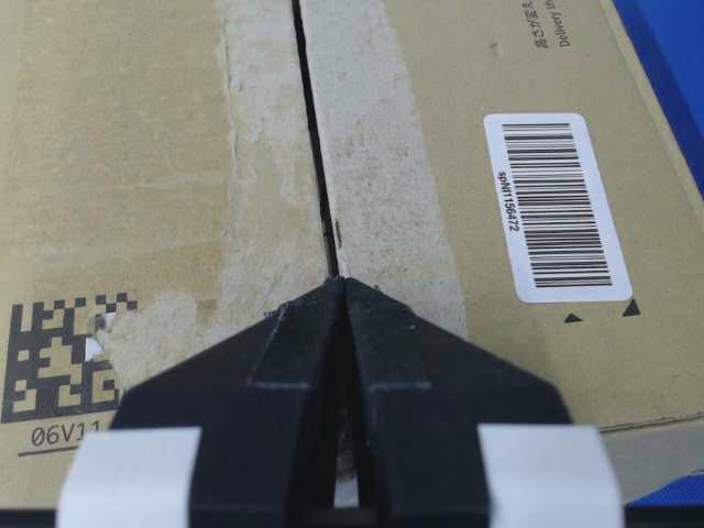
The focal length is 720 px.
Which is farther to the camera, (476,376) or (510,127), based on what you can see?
(510,127)

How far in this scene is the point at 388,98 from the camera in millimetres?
194

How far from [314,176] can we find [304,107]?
0.024 m

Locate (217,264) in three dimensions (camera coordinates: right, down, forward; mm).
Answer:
(-31, -2, 170)

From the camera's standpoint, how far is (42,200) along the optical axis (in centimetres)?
17.8

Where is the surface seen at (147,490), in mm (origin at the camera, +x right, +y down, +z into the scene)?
(-22, 24, 78)

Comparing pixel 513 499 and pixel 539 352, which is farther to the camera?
pixel 539 352

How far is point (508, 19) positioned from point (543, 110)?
36 millimetres

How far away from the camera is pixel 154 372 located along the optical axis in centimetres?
15.7

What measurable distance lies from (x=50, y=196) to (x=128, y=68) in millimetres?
45

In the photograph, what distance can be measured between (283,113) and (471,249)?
64 mm

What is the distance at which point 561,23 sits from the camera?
0.211 meters

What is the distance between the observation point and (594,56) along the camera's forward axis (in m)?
0.205

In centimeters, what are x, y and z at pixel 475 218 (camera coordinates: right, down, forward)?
(3.2, -1.4, 17.6)

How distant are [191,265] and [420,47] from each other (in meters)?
0.092

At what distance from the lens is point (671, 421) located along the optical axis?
15.4 centimetres

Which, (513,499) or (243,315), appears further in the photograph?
(243,315)

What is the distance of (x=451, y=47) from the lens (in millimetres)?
204

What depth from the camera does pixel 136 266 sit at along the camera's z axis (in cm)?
17.0

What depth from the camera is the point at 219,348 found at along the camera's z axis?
0.115m

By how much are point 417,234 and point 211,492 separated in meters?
0.105
